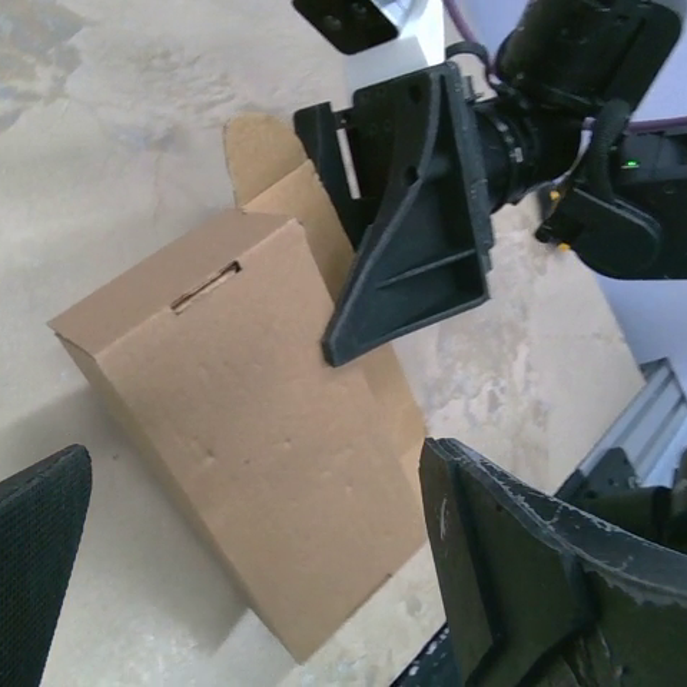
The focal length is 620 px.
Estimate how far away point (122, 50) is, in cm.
37.5
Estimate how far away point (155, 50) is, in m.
0.391
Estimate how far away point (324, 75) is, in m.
0.491
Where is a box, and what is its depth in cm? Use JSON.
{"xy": [276, 437], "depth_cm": 24.6}
